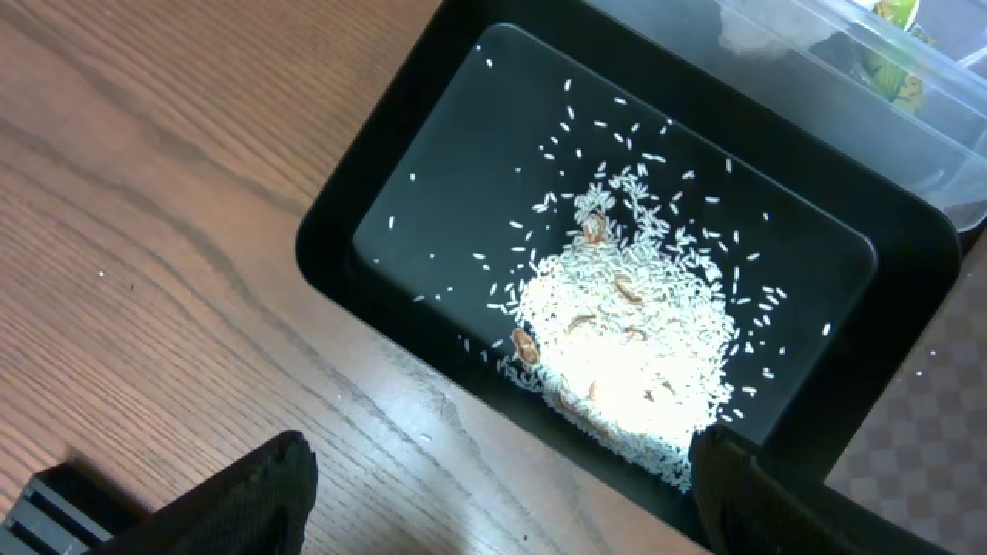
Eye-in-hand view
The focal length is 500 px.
[request] Along the approach direction, how far must the gripper still advance to reach the black tray at column 858, row 248, in cm?
[reply] 17.3cm
[request] Sideways move to line up with the black tray at column 858, row 248, please. Report lengths in cm.
[reply] Right 19.2cm
